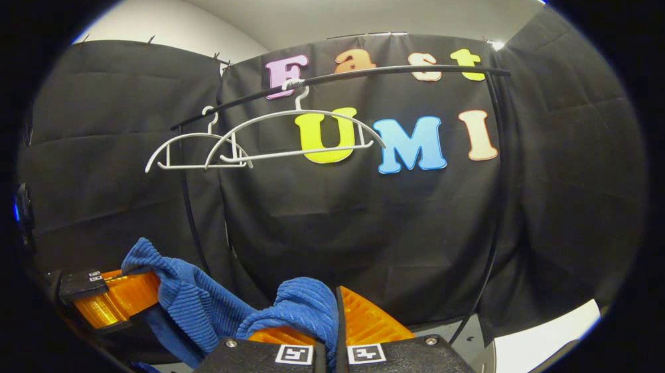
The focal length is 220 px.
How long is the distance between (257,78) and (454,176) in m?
1.346

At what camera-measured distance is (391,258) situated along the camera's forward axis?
3.234 ft

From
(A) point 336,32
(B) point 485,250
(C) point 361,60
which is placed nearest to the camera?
(B) point 485,250

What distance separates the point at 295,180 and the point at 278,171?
0.109 m

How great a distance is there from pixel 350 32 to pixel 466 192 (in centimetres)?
292.7

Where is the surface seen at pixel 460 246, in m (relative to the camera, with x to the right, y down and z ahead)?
(0.659, 0.345, 0.903)

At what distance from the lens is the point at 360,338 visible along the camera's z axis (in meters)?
0.075

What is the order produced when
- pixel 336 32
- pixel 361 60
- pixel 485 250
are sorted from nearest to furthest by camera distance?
pixel 485 250, pixel 361 60, pixel 336 32

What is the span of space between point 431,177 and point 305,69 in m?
1.013

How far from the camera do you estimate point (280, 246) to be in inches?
42.70

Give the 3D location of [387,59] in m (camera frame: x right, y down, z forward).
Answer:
(0.317, -0.832, 0.993)

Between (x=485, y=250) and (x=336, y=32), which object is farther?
(x=336, y=32)

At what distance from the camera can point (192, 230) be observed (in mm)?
590

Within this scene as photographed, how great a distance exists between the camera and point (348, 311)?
106mm

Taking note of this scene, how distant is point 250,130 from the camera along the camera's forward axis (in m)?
1.138

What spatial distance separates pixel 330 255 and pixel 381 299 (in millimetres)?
410

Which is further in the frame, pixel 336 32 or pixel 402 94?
pixel 336 32

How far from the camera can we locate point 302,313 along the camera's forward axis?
9.6 cm

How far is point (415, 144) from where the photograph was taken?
3.244 feet

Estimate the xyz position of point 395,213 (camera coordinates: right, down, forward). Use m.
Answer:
(0.310, 0.150, 0.998)

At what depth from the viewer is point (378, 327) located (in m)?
0.084

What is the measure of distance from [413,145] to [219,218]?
113.2cm

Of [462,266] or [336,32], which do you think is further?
[336,32]
